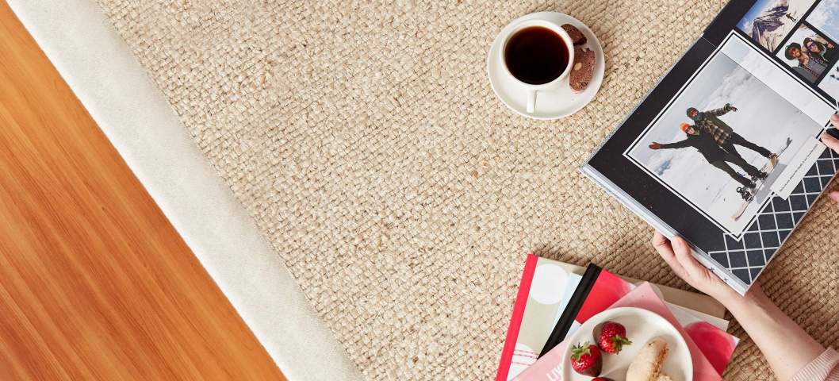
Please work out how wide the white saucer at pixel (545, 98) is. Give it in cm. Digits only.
14.5
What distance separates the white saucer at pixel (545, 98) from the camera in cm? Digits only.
100.0
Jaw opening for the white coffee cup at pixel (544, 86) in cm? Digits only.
8.9
